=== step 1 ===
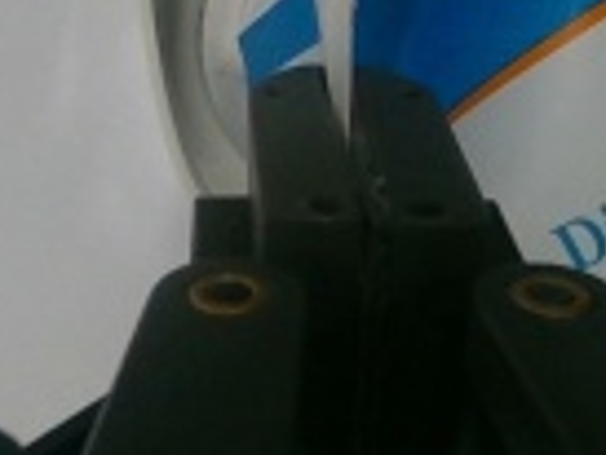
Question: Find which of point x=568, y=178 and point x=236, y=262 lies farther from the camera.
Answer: point x=568, y=178

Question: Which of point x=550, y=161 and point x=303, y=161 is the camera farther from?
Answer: point x=550, y=161

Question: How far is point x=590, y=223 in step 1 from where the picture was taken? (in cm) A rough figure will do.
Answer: 12

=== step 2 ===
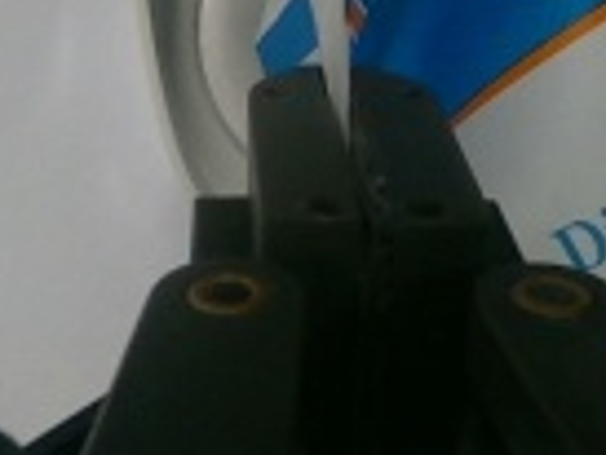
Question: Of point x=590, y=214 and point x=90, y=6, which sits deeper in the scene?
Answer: point x=90, y=6

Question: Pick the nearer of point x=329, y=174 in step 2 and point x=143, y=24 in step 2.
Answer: point x=329, y=174 in step 2

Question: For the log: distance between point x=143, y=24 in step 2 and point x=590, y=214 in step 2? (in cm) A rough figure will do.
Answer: 7

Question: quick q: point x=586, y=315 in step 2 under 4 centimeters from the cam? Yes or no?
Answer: no

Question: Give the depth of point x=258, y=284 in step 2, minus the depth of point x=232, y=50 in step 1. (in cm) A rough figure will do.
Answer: -9

